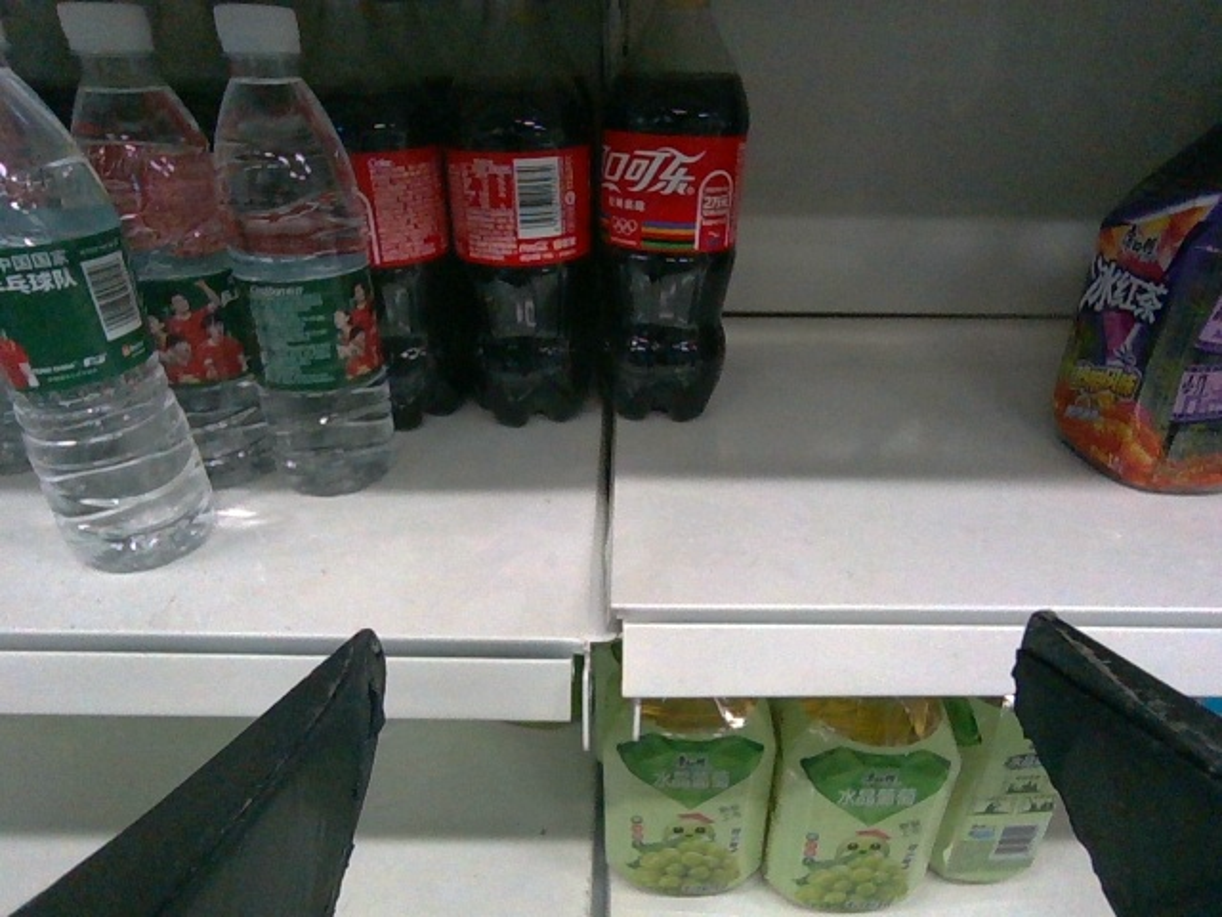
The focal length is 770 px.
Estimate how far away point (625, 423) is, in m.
0.461
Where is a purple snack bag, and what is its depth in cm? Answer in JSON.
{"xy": [1146, 325], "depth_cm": 36.6}
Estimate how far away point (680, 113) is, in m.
0.376
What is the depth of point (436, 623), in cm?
32.0
